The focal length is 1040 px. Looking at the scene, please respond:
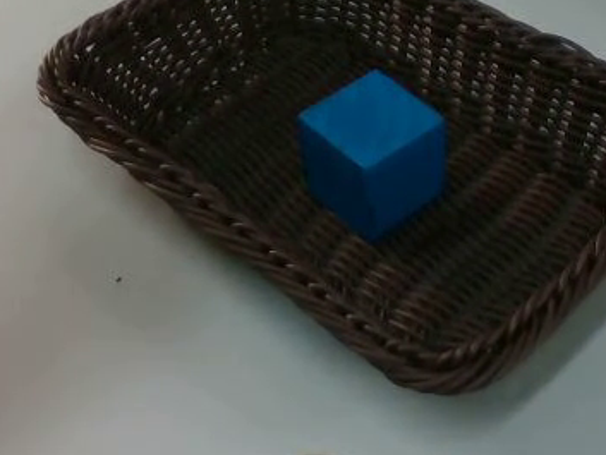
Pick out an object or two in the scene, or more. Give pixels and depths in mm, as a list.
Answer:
- blue cube (371, 151): 464 mm

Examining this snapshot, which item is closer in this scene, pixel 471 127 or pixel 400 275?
pixel 400 275

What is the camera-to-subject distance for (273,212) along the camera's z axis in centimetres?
51.8

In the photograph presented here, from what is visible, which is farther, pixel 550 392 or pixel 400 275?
pixel 400 275

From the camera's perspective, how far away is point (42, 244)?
1.742 ft

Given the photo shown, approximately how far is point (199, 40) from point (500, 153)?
0.581 feet

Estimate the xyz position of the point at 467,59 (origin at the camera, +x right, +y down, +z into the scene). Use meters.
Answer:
(0.084, -0.086, 0.531)

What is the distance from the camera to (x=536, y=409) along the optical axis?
1.432 feet

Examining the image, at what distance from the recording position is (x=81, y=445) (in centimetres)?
45.0

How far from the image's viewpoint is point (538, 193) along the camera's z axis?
50.5 centimetres

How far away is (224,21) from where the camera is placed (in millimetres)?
586

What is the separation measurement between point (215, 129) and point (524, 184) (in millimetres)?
166

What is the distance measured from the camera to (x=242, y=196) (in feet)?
1.73

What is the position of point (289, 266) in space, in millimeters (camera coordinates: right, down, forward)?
(-6, 16, 427)

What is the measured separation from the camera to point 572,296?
0.41m

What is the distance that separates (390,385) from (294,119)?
169mm

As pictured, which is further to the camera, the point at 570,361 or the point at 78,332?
the point at 78,332

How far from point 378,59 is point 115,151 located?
16.8cm
